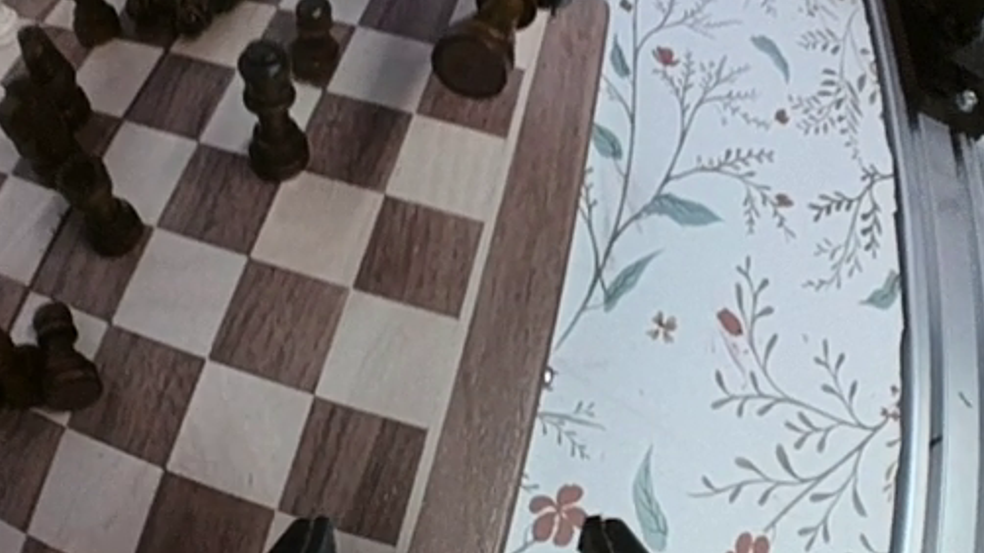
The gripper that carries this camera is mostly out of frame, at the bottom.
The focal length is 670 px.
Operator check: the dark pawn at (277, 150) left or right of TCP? Left
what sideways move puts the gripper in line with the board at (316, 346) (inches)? Left by 1.4 in
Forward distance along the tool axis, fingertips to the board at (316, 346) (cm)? 7.3 cm
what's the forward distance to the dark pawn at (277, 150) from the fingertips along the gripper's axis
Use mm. 105 mm
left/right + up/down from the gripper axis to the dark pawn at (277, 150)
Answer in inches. Left by 2.0 in, then up by 1.0 in
